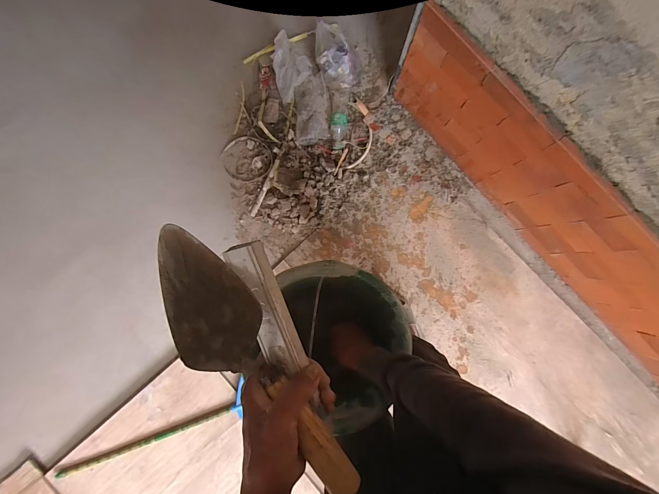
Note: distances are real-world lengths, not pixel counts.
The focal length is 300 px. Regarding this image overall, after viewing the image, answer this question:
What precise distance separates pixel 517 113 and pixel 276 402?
2.755ft

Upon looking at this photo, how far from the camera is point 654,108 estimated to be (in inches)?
20.81

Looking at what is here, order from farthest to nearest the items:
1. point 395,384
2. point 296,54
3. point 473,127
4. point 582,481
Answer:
point 296,54 > point 473,127 > point 395,384 > point 582,481

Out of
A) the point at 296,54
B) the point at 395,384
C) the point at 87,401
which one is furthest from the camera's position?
the point at 87,401

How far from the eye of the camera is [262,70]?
1.13 meters

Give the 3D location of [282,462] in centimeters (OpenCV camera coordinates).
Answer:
(-4.1, 18.6, 26.0)

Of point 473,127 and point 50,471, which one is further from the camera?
point 50,471

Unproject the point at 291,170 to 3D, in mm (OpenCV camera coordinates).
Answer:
(-139, -277, 1092)

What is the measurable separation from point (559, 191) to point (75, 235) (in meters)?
1.65

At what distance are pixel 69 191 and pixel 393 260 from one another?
1.29 metres

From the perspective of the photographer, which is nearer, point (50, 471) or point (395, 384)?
point (395, 384)

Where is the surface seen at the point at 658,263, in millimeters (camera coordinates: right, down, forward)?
(770, 39, 704)

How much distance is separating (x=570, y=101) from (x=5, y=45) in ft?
6.27

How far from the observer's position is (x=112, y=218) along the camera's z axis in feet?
3.83

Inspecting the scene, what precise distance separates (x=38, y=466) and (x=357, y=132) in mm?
1660

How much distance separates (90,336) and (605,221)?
67.90 inches

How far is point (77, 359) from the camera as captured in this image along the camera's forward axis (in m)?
1.17

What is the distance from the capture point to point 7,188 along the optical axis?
114.5cm

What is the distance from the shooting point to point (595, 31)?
20.46 inches

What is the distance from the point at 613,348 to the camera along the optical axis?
1.08 meters

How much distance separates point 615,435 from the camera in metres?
1.05

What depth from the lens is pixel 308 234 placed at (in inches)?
44.39
